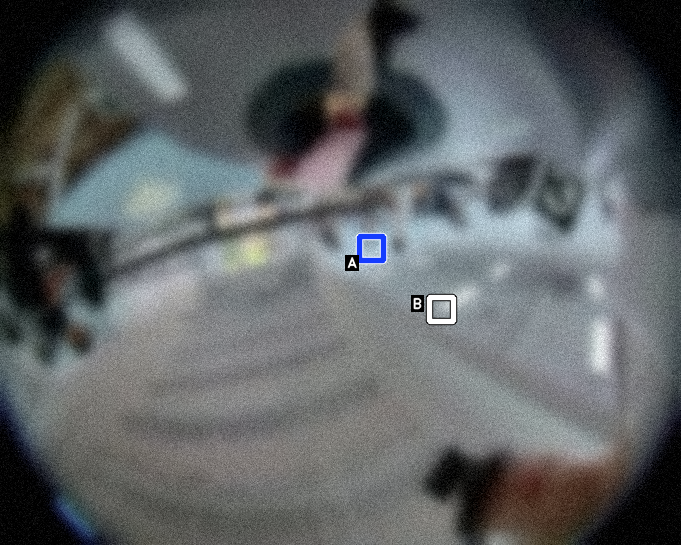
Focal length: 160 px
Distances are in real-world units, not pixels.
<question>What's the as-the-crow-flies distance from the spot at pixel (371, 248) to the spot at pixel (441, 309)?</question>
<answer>4.25 m</answer>
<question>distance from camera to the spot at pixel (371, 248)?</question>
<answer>6.65 m</answer>
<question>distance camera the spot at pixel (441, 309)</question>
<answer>2.77 m</answer>
